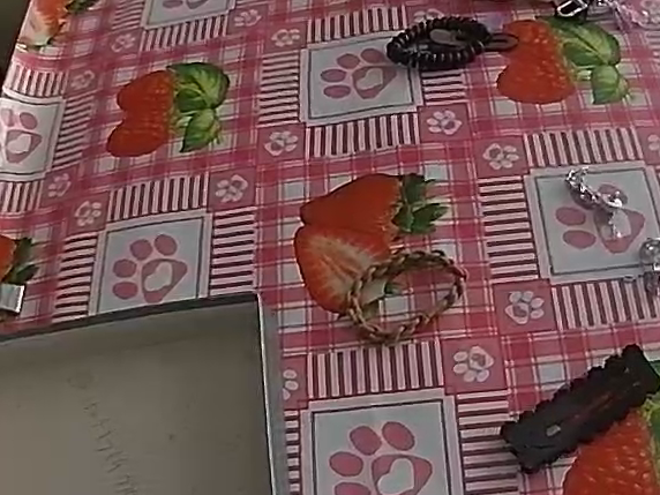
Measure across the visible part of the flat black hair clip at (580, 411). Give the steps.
True size ≈ 8.2 cm
Opposite edges: (513, 455), (653, 365)
Apparent size = √((653 - 513)² + (455 - 365)²) = 166 px
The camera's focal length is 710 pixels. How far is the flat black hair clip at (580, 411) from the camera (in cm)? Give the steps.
Depth = focal length × true size / apparent size = 710 × 8.2 / 166 = 35.1 cm
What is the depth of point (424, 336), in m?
0.361
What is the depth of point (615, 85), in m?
0.419
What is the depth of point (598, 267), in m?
0.369
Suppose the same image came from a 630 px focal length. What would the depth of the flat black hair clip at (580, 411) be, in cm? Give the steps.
Depth = focal length × true size / apparent size = 630 × 8.2 / 166 = 31.1 cm
